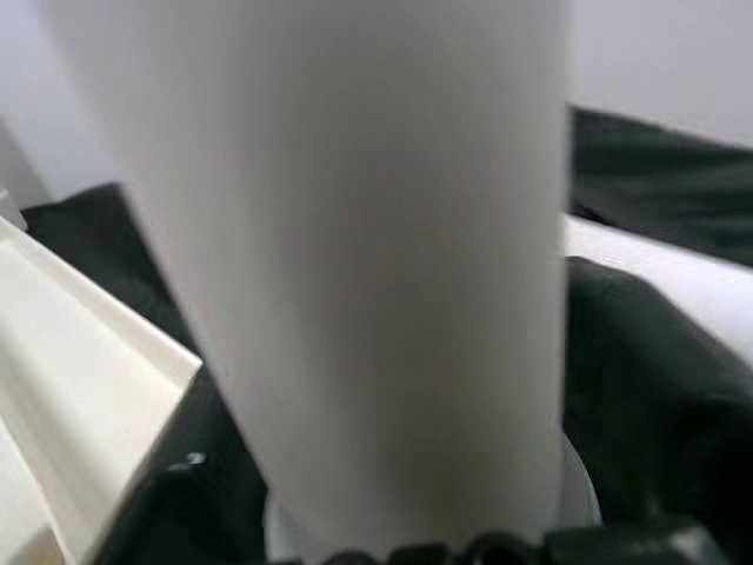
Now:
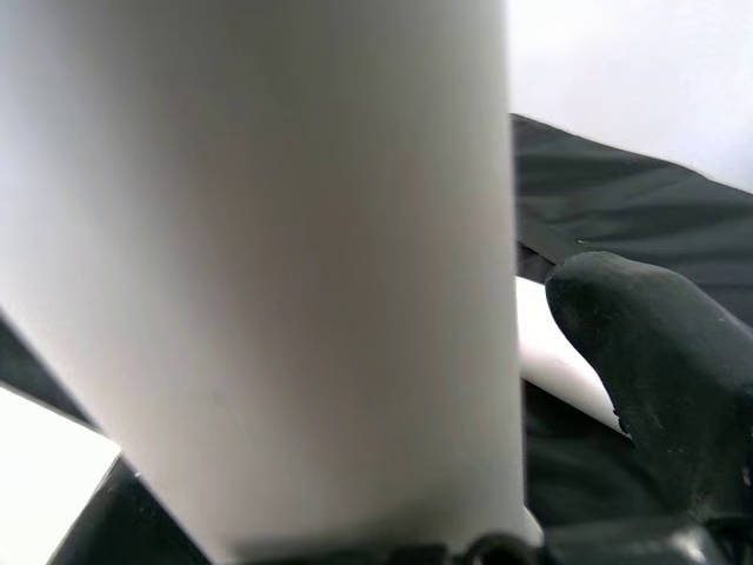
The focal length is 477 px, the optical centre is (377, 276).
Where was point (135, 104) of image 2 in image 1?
out of view
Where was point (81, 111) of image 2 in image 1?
out of view
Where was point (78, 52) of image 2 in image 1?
out of view
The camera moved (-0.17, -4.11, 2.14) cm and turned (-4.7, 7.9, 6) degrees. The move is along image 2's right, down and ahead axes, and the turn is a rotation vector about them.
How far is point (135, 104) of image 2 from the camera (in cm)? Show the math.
In image 1: out of view, so can't triangulate
Depth ~ 4.3 cm
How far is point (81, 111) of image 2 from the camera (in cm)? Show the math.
In image 1: out of view, so can't triangulate
Depth ~ 4.4 cm
